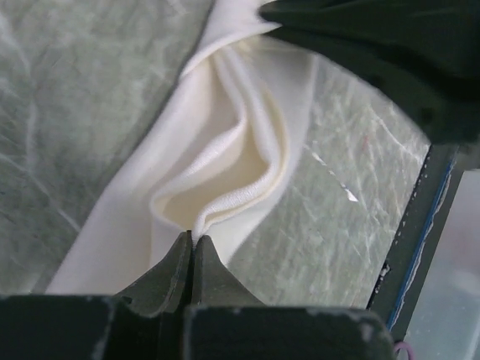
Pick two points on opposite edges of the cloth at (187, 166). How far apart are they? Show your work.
Physical span ≈ 8.5 cm
Endpoints: (143, 140), (266, 213)
Apparent span = √((266 − 143)² + (213 − 140)²) = 143 px
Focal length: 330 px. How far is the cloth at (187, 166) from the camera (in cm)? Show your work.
Depth = focal length × physical span / apparent span = 330 × 8.5 / 143 = 19.6 cm
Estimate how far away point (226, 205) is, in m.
0.164
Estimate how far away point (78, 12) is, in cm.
14.4
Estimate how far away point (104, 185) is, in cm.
16.3
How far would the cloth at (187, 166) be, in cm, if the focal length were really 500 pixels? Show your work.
Depth = focal length × physical span / apparent span = 500 × 8.5 / 143 = 29.7 cm
